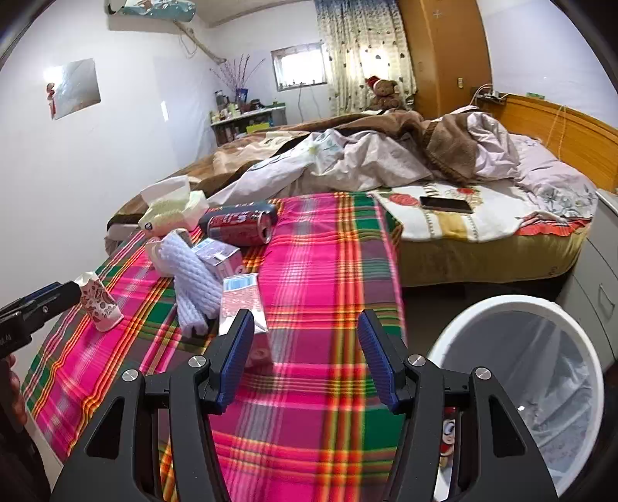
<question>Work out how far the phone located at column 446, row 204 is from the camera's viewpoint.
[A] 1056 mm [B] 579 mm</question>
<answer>B</answer>
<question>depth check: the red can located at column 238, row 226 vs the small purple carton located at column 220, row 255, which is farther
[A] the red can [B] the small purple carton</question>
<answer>A</answer>
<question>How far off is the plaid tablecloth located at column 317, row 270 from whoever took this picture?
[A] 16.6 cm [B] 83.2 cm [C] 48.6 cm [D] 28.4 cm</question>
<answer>D</answer>
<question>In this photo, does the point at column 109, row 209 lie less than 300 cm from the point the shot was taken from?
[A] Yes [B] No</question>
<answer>A</answer>
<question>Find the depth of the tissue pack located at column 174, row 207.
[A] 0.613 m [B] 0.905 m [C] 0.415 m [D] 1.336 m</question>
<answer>C</answer>
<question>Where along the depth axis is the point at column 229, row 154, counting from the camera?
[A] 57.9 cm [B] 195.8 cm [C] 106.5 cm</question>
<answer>C</answer>
